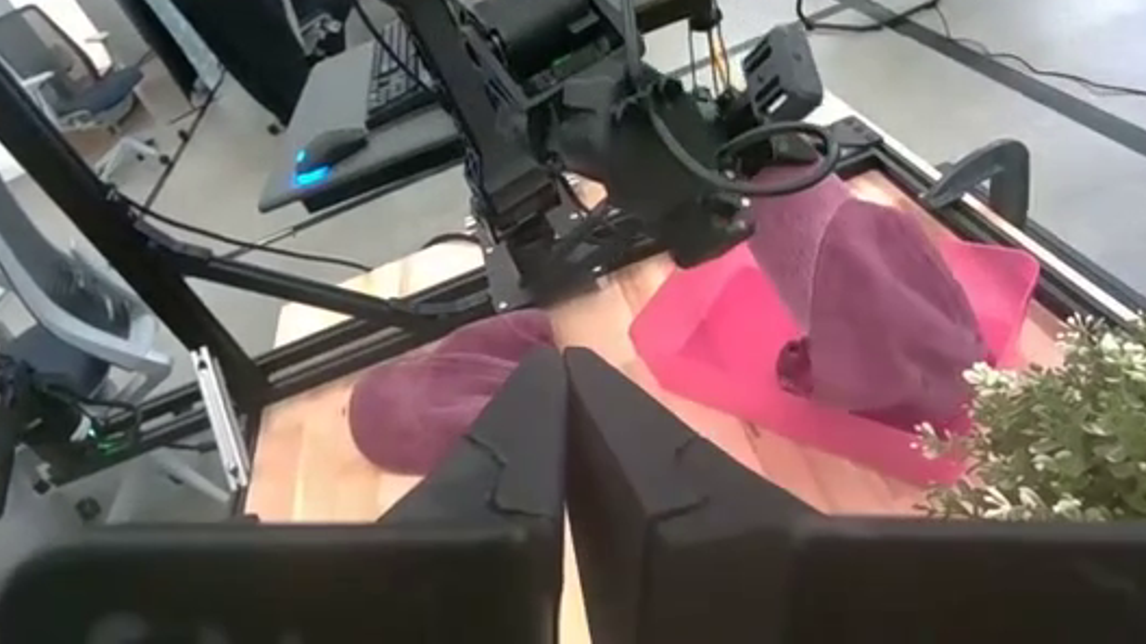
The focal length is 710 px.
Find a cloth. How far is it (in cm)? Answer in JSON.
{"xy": [422, 395], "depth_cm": 66.2}
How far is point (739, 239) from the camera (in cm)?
41.8
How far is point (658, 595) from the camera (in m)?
0.062
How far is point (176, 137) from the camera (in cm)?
483.3
